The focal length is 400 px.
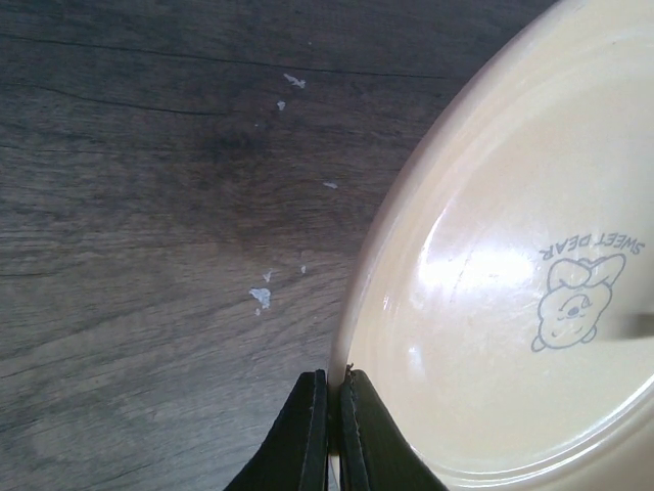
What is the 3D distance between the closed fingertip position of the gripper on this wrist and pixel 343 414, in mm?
26

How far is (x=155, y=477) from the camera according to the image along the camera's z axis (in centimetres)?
22.1

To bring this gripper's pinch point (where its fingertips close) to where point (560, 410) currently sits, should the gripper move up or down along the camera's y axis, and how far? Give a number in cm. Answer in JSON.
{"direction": "down", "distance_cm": 2.8}

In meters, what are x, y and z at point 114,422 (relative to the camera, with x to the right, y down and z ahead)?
(-0.116, 0.093, 0.212)

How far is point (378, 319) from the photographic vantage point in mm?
105

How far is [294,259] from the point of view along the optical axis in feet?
0.853

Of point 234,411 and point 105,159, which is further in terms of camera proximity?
point 234,411

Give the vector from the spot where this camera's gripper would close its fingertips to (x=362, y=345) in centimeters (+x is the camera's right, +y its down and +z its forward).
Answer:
(0.7, -1.0, 0.9)

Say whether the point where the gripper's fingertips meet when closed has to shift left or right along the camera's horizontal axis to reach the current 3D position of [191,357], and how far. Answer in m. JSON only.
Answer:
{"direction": "left", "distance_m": 0.081}

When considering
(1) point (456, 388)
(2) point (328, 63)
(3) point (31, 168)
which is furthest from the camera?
(2) point (328, 63)

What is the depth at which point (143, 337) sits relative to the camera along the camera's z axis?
0.716 feet

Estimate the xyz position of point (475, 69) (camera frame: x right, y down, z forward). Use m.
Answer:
(0.122, -0.152, 0.335)

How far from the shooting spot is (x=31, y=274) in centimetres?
19.4

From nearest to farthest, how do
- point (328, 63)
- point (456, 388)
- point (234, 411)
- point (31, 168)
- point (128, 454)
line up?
1. point (456, 388)
2. point (31, 168)
3. point (128, 454)
4. point (234, 411)
5. point (328, 63)

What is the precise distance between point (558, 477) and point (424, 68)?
277 millimetres

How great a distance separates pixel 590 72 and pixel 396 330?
3.25 inches

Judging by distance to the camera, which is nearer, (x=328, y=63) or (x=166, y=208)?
(x=166, y=208)

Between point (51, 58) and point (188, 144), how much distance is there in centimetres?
7.4

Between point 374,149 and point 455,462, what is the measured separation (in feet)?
0.689

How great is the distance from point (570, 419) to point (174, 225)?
212mm

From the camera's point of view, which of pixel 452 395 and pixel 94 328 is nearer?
pixel 452 395

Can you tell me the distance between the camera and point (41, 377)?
0.196 metres

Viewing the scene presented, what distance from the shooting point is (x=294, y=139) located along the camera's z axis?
0.850 feet

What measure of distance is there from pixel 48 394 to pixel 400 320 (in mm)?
191

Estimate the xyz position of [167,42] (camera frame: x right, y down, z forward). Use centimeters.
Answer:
(-9.2, -11.6, 22.2)

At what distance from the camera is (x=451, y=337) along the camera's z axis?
0.393 ft

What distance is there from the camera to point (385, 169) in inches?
11.53
